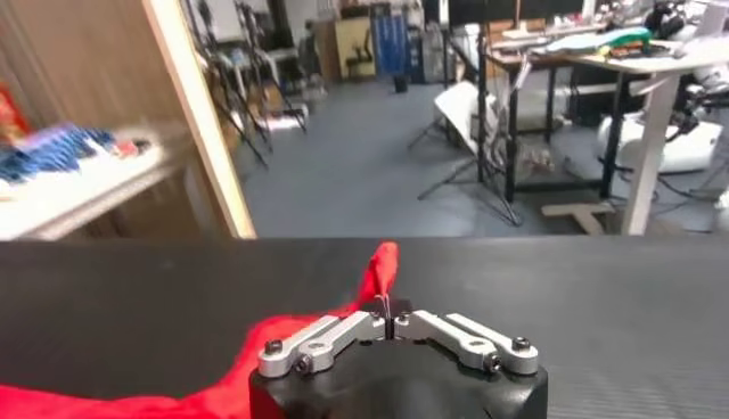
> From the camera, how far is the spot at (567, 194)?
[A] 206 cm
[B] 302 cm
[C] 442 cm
[A]
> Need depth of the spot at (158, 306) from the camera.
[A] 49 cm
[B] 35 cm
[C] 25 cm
[B]
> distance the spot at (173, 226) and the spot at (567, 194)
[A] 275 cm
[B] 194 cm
[B]
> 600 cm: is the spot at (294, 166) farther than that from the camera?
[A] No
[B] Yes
[A]
